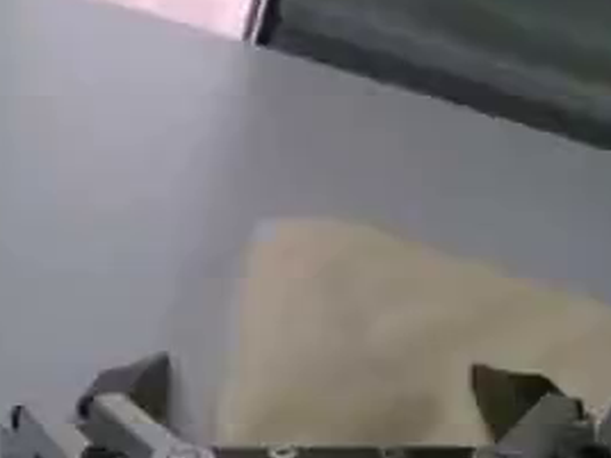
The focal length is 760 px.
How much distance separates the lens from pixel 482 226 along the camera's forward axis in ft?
1.314

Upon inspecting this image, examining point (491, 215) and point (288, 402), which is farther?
point (491, 215)

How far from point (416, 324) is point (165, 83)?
239mm

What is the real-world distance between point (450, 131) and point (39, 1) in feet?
0.987

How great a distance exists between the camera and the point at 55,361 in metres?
0.218

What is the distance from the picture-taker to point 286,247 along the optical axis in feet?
1.004

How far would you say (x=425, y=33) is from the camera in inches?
44.81

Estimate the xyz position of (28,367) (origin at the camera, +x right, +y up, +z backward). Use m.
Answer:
(-0.079, -0.039, -0.211)

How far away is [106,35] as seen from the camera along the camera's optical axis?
1.600ft

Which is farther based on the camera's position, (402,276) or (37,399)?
(402,276)

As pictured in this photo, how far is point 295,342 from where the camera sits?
0.254 m

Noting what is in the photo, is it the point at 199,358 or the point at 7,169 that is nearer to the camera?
the point at 199,358

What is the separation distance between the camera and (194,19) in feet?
5.269

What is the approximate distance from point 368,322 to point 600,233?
0.229 m

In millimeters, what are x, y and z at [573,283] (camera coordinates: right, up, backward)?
(130, -26, -372)

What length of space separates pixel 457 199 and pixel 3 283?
26.1 cm

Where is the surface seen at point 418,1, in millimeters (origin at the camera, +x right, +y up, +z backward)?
(199, 405, -1326)

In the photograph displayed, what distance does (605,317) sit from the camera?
329 millimetres

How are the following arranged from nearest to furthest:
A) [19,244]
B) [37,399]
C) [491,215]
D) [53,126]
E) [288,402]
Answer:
[37,399] < [288,402] < [19,244] < [53,126] < [491,215]

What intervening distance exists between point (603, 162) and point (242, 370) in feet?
1.431

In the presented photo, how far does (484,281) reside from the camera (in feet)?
1.066

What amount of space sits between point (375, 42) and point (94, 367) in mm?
940

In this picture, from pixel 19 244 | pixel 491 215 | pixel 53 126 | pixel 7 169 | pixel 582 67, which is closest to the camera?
pixel 19 244
